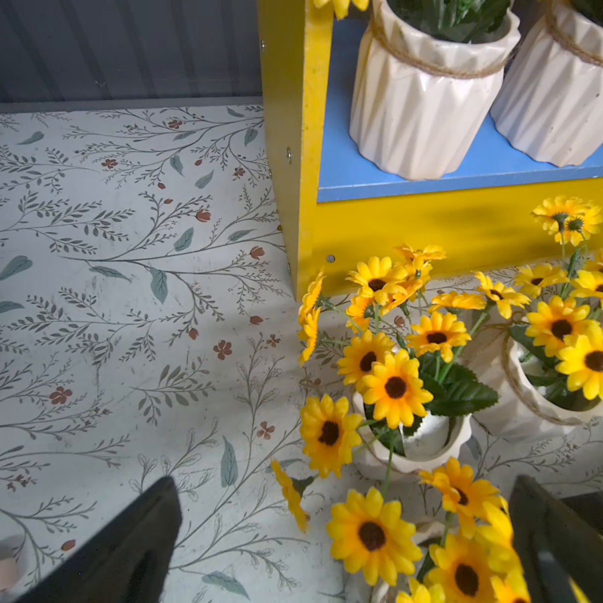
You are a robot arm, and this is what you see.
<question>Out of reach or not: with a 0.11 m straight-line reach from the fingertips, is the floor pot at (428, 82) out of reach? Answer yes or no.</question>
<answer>Yes.</answer>
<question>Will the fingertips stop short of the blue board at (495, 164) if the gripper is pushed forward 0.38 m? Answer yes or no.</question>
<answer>No.</answer>
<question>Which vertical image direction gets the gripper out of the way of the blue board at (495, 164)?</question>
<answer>Down.</answer>
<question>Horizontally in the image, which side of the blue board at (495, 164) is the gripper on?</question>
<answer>Left.</answer>
